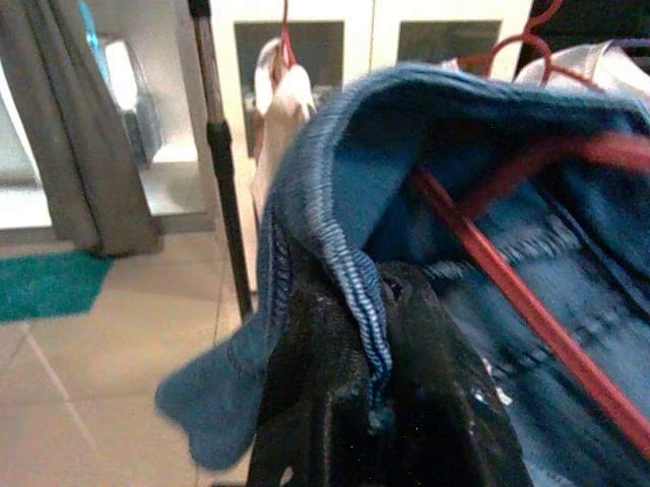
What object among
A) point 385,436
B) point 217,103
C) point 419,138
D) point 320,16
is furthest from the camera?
point 320,16

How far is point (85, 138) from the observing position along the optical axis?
1196mm

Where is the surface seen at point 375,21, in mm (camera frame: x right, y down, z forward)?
(104, -493, 903)

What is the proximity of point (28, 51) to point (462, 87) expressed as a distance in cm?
134.9

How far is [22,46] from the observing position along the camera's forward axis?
41.15 inches

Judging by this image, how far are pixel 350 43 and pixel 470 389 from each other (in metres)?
0.984

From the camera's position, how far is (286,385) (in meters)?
0.060

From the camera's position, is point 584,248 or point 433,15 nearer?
point 584,248

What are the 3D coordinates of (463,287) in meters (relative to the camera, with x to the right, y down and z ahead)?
(0.044, 0.014, 0.134)

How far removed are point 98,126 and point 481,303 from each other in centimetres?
133.7

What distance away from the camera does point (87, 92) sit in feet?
3.761

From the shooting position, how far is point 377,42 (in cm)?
92.6

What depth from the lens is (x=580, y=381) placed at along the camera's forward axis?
117 mm

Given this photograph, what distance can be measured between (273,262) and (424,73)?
0.052 m

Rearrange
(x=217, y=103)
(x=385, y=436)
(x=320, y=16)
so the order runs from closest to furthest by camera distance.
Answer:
(x=385, y=436) → (x=217, y=103) → (x=320, y=16)

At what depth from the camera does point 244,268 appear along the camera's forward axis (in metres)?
0.699

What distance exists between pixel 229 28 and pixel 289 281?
0.924m

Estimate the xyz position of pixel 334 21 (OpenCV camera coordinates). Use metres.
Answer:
(0.014, -0.492, 0.901)

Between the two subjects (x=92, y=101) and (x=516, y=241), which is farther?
(x=92, y=101)

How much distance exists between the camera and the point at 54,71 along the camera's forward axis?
1.099 meters

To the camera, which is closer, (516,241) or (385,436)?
(385,436)

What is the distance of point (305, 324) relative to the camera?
64 mm
